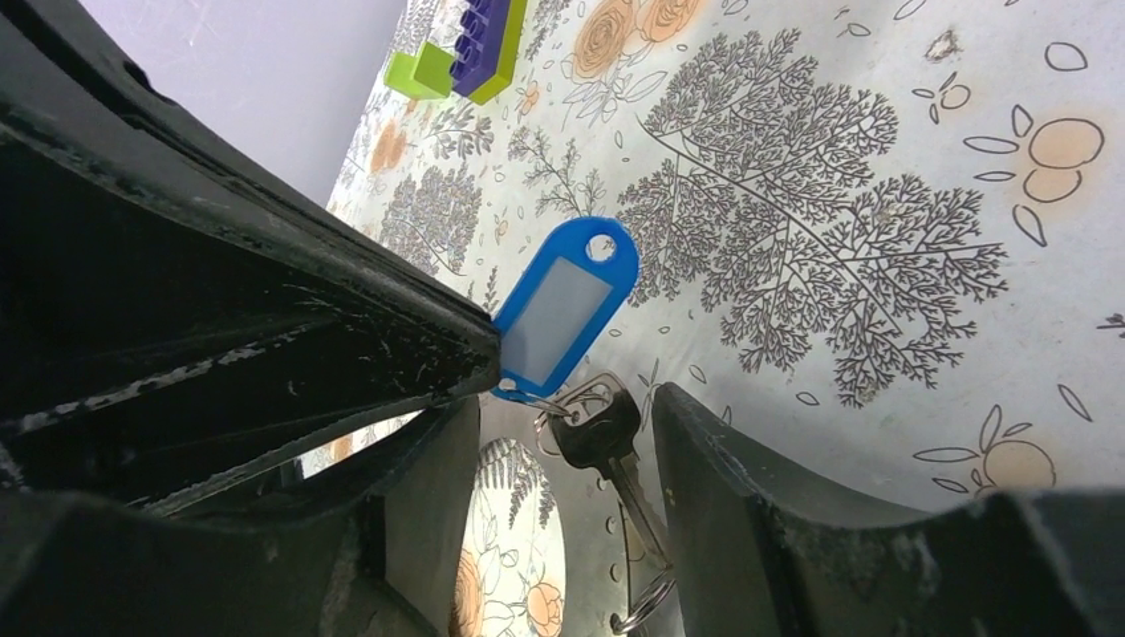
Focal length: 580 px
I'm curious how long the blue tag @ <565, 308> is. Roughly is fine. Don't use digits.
two inches
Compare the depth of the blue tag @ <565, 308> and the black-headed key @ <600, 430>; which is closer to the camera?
the blue tag
